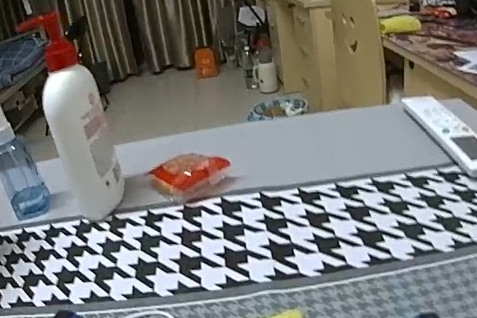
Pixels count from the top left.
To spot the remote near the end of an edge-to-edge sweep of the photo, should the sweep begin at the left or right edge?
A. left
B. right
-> A
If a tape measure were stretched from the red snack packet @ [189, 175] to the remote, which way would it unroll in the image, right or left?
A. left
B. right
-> B
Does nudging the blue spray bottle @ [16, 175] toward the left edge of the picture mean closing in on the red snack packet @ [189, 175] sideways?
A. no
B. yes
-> A
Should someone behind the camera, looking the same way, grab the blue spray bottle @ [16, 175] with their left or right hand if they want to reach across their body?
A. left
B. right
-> B
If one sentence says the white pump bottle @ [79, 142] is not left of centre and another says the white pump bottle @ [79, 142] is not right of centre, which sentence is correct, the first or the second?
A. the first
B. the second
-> B
